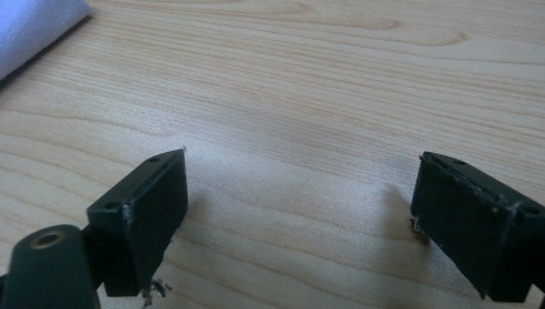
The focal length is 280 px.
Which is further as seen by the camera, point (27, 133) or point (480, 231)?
point (27, 133)

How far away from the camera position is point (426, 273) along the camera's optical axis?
91 millimetres

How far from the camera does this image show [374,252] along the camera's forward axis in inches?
3.70

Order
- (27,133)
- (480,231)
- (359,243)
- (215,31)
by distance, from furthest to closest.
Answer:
(215,31) > (27,133) > (359,243) > (480,231)

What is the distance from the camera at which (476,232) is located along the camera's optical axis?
0.212 ft

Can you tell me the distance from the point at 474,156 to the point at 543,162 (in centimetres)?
2.6

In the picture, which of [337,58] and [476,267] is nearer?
[476,267]

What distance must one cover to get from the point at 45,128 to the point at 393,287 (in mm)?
148

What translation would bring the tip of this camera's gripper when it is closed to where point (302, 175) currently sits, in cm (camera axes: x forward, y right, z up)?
(-0.5, 0.3, -0.2)

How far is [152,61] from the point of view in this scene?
0.441ft

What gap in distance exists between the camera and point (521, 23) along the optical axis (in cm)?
14.6

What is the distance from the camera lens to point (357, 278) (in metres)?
0.090

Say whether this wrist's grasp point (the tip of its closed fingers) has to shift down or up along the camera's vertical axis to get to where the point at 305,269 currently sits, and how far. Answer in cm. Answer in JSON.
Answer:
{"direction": "down", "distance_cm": 3.1}

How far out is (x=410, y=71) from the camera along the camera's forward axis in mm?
131

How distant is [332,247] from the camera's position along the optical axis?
0.095 m

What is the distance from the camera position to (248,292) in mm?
88

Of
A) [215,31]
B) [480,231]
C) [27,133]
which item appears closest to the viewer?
[480,231]

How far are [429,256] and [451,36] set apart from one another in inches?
4.46

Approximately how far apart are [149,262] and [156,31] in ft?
0.401

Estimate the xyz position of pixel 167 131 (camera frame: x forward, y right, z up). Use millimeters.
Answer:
(116, -43, 9)

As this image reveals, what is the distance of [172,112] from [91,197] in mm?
45

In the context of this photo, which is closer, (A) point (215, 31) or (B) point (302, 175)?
(B) point (302, 175)

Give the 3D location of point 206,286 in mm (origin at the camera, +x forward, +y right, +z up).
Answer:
(89, -21, -42)

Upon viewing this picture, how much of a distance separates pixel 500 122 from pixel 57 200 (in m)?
0.180

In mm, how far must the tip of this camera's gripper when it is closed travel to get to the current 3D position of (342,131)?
26

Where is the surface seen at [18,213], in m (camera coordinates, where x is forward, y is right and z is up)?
(0.100, -0.092, -0.021)

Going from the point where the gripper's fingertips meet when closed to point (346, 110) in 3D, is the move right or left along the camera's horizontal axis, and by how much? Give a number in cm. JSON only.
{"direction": "right", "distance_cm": 2.3}
